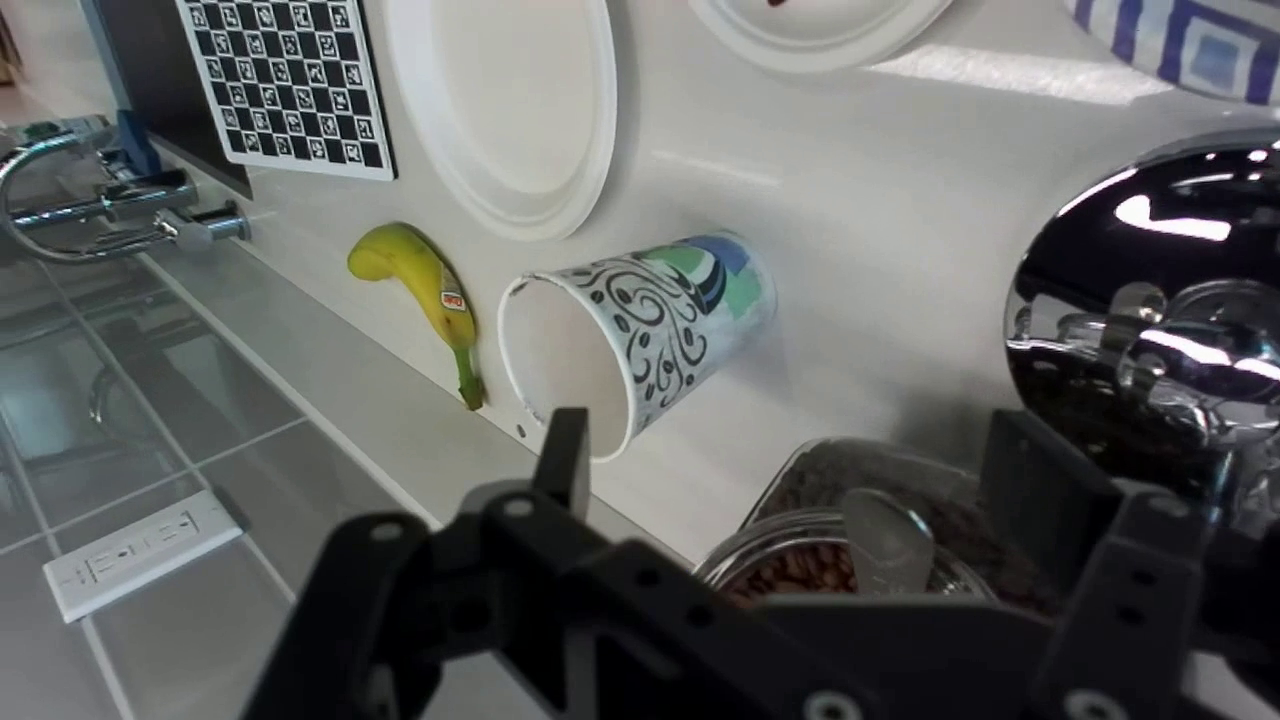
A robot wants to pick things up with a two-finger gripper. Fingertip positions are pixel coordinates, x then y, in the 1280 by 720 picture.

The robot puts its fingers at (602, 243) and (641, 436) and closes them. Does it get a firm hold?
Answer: Yes

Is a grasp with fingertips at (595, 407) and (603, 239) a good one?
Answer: Yes

